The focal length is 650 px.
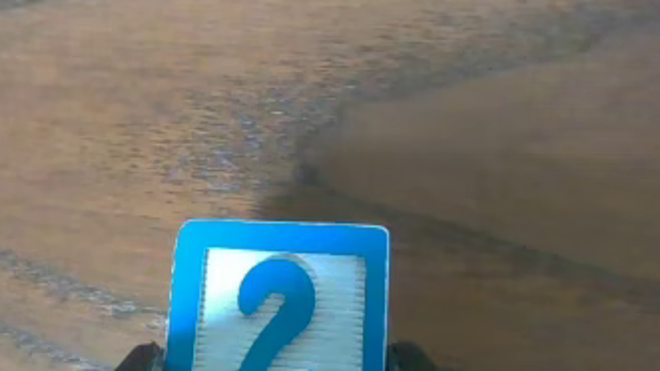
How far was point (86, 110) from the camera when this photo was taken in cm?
13.2

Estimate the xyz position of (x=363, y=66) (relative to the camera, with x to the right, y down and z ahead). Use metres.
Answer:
(0.006, -0.023, 0.127)

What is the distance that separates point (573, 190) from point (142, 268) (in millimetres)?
80

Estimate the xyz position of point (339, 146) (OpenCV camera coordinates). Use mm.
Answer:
(2, -7, 124)

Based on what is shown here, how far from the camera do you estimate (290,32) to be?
130 millimetres

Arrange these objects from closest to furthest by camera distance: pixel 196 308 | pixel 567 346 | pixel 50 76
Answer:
pixel 196 308
pixel 567 346
pixel 50 76

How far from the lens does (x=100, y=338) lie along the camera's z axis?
4.78 inches

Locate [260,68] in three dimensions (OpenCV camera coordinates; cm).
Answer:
(-1.4, -2.4, 12.9)

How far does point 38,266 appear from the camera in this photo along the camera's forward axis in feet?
0.412

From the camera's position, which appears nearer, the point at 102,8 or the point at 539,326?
the point at 539,326

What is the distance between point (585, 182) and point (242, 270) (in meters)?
0.065

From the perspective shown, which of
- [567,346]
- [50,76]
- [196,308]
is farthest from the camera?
[50,76]

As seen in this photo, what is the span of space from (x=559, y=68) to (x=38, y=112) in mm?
105

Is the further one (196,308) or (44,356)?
(44,356)

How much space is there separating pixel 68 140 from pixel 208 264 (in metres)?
0.061

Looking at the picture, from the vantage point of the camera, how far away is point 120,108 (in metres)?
0.131

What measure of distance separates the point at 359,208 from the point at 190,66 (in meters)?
0.046

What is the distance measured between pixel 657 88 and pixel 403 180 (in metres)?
0.047

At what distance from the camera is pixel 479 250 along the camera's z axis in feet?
0.384

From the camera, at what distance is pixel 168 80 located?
0.131 metres

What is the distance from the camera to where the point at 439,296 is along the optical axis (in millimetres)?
116

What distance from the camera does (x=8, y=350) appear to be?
0.123 metres
